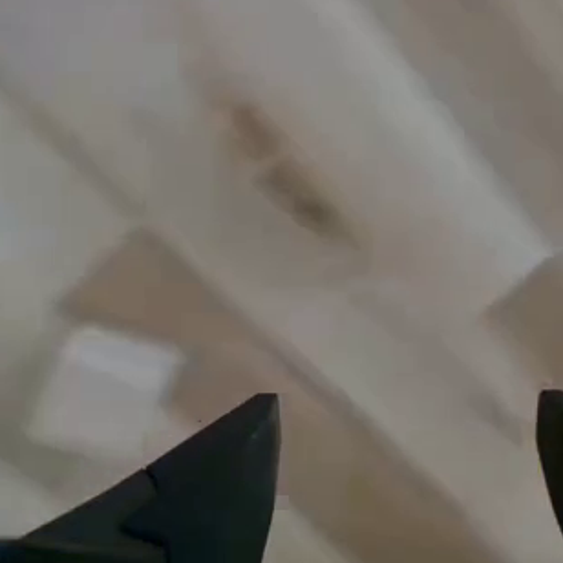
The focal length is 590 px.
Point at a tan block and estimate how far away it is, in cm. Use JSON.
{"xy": [101, 390], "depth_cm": 19.2}
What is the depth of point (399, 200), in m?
0.193
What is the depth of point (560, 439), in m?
0.094
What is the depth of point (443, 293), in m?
0.204
